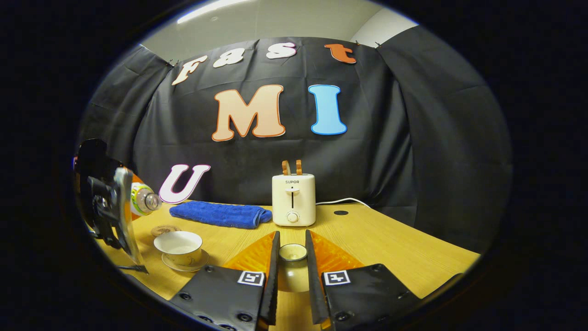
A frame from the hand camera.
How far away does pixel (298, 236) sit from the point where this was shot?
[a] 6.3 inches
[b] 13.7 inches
b
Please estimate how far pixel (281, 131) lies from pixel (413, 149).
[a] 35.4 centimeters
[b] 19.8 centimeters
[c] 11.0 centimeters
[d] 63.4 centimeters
d
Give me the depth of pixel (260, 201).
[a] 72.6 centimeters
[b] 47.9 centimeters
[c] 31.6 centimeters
a
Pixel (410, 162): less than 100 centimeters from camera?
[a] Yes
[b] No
a
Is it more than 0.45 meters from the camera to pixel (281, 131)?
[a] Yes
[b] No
a
